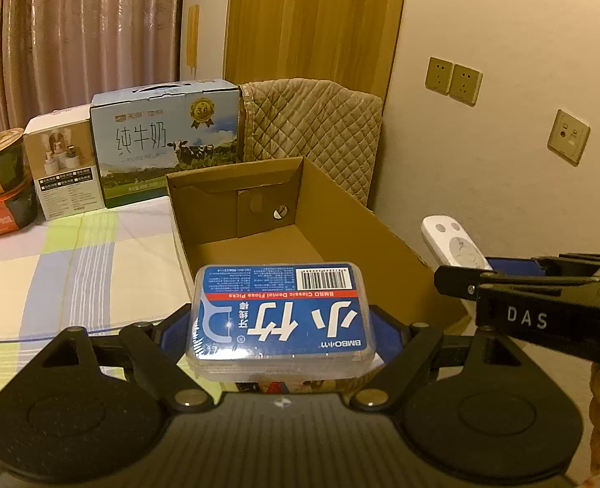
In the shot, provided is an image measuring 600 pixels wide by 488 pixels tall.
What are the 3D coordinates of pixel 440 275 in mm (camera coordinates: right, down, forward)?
(89, 20, 181)

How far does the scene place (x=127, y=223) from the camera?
473 millimetres

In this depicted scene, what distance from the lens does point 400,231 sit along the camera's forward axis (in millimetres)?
930

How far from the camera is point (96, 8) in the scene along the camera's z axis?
802 mm

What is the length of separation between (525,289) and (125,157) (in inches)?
22.13

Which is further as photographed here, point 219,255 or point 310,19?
point 310,19

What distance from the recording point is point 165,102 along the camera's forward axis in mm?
445

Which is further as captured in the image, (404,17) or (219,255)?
(404,17)

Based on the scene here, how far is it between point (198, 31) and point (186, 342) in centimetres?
98.5

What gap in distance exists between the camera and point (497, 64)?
503 millimetres

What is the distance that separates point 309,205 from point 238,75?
1.255 feet

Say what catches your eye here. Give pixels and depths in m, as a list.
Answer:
- open cardboard box (330,203): 0.420 m
- blue label (281,312): 0.130 m
- white product box (62,166): 0.403 m
- blue milk carton case (169,137): 0.486 m
- checked tablecloth (40,269): 0.355 m

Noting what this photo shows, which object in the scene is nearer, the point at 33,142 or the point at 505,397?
the point at 505,397

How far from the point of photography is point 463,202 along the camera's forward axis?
0.702 meters

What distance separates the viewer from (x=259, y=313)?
0.423 feet

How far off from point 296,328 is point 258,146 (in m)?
0.629

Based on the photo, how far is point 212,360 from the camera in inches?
4.52

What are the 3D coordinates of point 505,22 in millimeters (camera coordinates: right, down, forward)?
(471, -483, 434)
